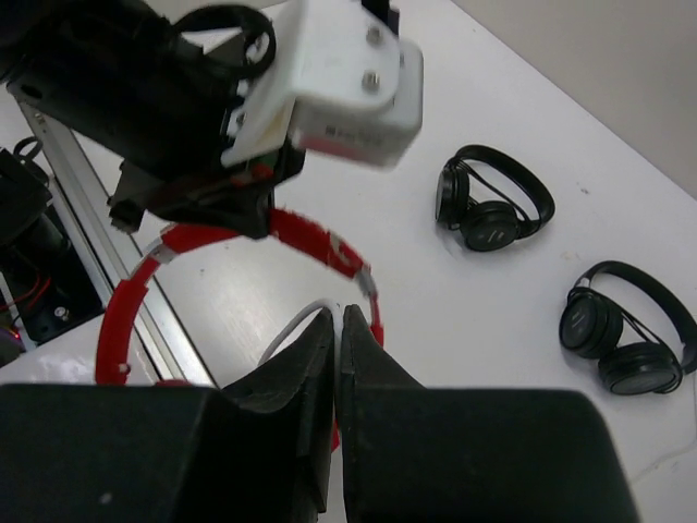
**Question:** What's the distance from my viewpoint to the point at (373, 175) in mm?
**Answer:** ~575 millimetres

**Question:** Estimate the camera's range to the point at (282, 69). (Unit: mm)
**Answer:** ~146 millimetres

**Question:** Can you tell how far the point at (168, 53) is from the camera in mm?
**Answer:** ~157 millimetres

**Question:** Would the point at (166, 93) be farther from the viewpoint than the point at (362, 201)?
**Answer:** no

**Question:** please estimate depth for the point at (562, 129)
(Unit: mm)
**Answer:** ~673 millimetres

**Question:** Can you tell how far the point at (630, 59) is from the camera in mm?
**Answer:** ~613 millimetres

**Question:** How much is the distance from the point at (282, 69) to the point at (166, 93) in mm?
**Answer:** ~48 millimetres

**Question:** The point at (168, 53) and the point at (562, 129): distance in mm?
**Answer:** ~662 millimetres

